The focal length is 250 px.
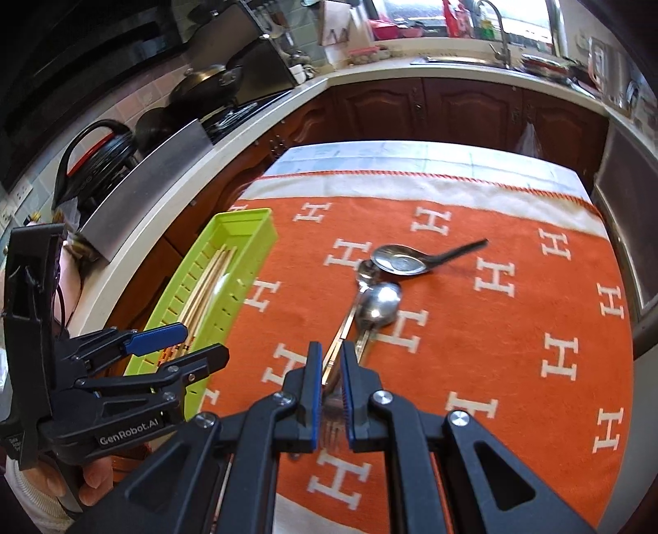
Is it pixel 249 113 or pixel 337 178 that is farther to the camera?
pixel 249 113

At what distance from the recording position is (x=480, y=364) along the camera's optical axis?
185 millimetres

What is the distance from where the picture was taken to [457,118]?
66.9 centimetres

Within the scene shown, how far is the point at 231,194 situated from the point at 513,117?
3.068 feet

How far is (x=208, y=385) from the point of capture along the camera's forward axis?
0.817 feet

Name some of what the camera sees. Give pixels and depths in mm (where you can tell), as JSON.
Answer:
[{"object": "fork", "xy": [332, 431], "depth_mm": 188}, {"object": "green tray", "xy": [246, 230]}]

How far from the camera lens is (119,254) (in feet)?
1.08

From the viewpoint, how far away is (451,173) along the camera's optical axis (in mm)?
344

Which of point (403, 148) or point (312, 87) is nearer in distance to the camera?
point (403, 148)

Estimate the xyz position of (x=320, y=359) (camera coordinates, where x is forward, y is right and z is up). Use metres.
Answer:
(0.106, -0.004, -0.033)

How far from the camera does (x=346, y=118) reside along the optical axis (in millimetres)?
858

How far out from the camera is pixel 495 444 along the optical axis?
5.1 cm

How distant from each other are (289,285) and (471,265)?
0.692 ft

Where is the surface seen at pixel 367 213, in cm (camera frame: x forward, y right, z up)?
(33.3, 5.1, 9.5)

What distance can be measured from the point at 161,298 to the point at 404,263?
0.32m

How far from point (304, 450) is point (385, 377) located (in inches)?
6.07

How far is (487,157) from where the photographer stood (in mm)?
349

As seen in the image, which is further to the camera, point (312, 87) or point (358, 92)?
point (358, 92)
